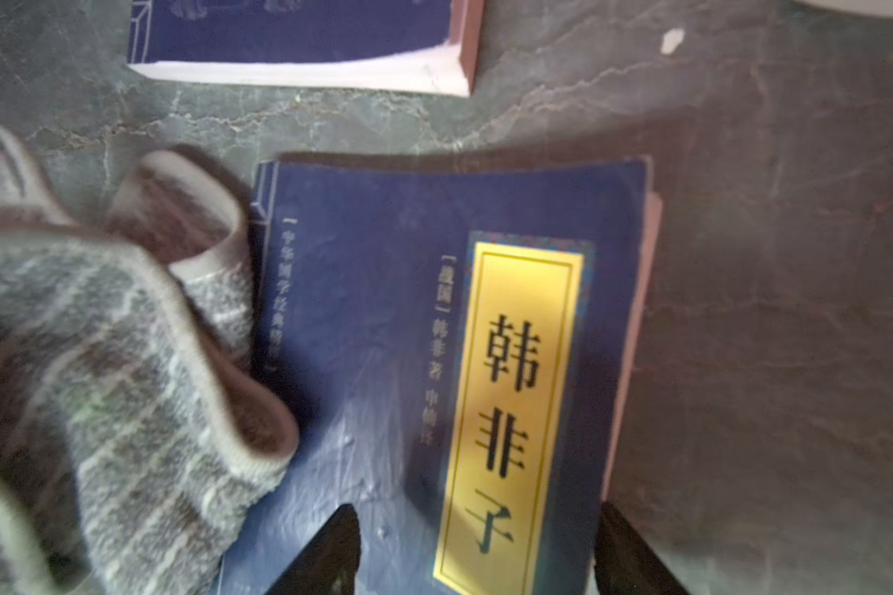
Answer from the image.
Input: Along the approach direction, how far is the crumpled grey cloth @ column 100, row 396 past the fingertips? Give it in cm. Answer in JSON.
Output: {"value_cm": 3}
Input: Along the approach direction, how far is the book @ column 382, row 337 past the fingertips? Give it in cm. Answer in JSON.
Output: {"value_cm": 4}
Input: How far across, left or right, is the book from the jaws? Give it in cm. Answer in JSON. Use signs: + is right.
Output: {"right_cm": -3}
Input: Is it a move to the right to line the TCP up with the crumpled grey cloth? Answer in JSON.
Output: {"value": false}
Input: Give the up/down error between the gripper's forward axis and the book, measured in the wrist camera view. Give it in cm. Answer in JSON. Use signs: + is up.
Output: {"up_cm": 3}
